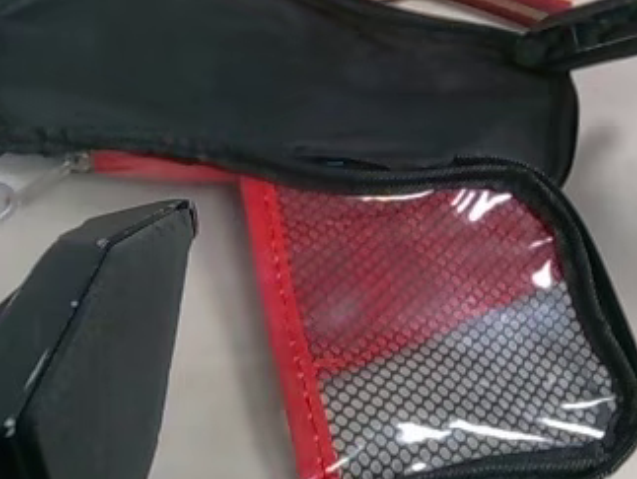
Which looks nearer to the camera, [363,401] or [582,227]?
[363,401]

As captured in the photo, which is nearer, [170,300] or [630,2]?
[170,300]

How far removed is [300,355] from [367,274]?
4.2 centimetres

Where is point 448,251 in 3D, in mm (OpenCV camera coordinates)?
(50, 4, 295)

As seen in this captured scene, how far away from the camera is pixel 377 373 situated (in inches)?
9.96

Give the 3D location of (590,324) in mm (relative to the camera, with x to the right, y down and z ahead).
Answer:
(100, 31, 281)

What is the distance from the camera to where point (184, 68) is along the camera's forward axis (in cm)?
35.9

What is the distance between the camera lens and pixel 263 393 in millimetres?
245

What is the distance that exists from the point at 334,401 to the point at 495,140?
164 mm

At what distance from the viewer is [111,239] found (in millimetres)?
81

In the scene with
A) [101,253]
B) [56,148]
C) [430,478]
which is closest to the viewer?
[101,253]

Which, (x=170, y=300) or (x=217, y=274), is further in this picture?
(x=217, y=274)

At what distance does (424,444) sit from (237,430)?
0.056m

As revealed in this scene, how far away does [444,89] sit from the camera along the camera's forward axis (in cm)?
38.0

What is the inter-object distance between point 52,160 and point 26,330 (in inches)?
9.94

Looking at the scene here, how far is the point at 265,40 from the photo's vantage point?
388 millimetres

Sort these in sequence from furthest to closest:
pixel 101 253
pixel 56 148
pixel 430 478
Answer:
1. pixel 56 148
2. pixel 430 478
3. pixel 101 253

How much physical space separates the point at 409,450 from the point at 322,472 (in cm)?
2.7

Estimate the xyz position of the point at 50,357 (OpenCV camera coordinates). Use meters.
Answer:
(-0.022, 0.009, 0.066)

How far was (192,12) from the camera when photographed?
15.38 inches

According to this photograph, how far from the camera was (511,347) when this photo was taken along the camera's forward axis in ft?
0.881

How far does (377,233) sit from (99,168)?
4.24 inches

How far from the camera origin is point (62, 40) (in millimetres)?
356
